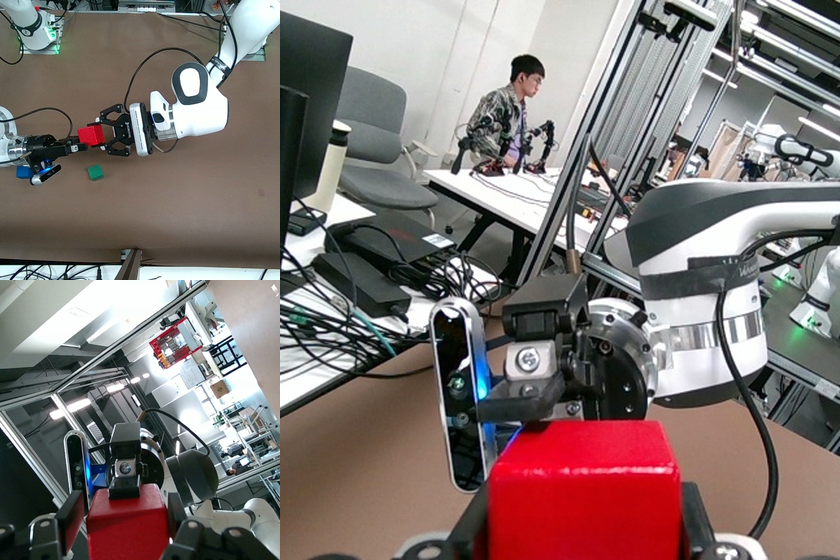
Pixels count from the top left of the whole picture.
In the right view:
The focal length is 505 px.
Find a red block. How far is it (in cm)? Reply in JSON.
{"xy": [586, 520], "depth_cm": 12.6}
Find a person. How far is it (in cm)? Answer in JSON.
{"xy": [502, 113], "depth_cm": 258.5}
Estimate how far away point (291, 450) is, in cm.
59.7
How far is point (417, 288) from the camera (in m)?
1.081
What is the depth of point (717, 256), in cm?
35.4
